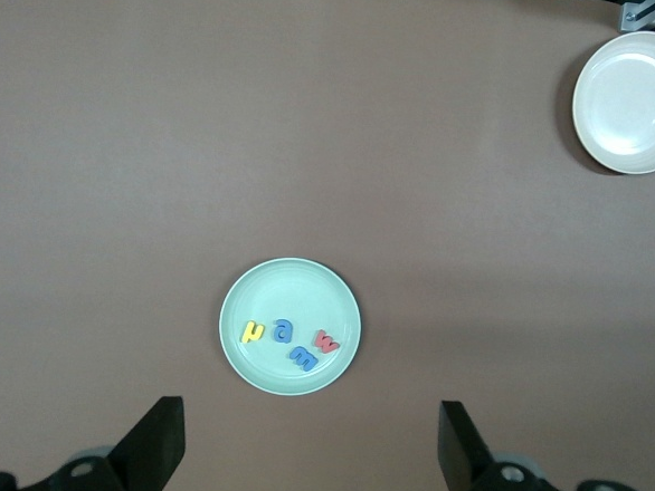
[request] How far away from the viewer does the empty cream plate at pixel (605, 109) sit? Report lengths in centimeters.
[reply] About 62.8 centimeters
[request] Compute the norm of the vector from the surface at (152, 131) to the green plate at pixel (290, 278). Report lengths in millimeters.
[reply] About 283 millimeters
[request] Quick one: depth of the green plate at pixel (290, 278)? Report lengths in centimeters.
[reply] About 62.9 centimeters
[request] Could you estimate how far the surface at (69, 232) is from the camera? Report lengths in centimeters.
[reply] About 62.1 centimeters
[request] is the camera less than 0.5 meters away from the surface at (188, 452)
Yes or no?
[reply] No
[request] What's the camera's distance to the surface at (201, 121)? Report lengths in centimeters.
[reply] About 61.8 centimeters
